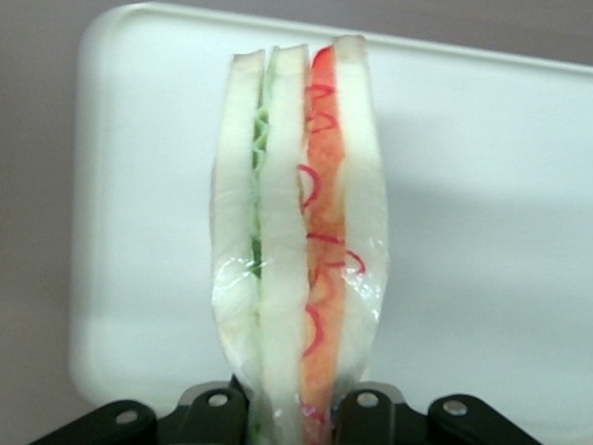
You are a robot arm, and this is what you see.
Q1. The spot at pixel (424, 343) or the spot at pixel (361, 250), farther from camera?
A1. spot at pixel (424, 343)

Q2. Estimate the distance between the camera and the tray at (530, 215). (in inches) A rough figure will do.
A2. 13

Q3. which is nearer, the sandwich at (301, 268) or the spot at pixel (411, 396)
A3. sandwich at (301, 268)

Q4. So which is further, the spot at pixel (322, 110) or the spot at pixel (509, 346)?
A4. spot at pixel (509, 346)

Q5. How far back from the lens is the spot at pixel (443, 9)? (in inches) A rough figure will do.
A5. 12

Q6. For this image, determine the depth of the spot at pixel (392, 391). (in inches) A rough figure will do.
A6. 5

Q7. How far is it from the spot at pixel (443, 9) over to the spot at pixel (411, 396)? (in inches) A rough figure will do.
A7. 10

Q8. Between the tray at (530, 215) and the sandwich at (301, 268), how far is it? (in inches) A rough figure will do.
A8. 10

